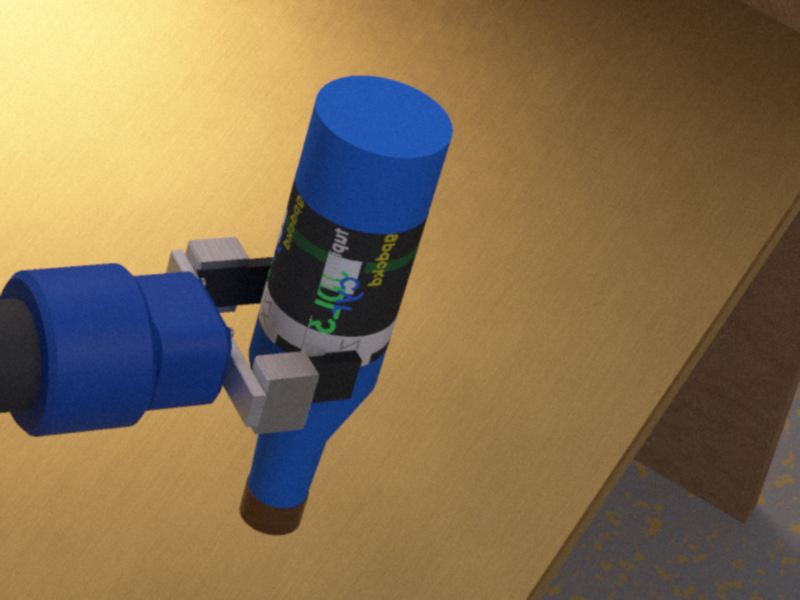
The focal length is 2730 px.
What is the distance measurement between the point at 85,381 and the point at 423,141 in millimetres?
173

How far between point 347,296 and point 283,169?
43.0 cm

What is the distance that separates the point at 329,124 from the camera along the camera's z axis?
1.142 meters

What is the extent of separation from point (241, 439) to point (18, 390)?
1.285ft

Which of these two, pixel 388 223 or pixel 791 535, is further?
pixel 791 535

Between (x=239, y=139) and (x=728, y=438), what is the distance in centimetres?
67.5

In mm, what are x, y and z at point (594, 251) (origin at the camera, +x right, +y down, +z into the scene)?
(112, -28, 1578)

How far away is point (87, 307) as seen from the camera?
114.0cm

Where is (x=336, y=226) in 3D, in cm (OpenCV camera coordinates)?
(-2.7, -3.1, 115.8)

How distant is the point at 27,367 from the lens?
1136mm

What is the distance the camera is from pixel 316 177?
1154 mm

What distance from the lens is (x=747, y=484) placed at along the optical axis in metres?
2.193

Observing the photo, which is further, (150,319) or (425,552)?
(425,552)

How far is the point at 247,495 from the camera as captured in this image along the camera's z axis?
1.278m

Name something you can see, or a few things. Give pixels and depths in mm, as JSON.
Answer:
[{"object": "bottle", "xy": [342, 264], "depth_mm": 1168}]

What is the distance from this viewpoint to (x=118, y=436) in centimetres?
152.1

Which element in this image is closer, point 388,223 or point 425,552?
point 388,223

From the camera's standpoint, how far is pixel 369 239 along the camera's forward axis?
45.65 inches
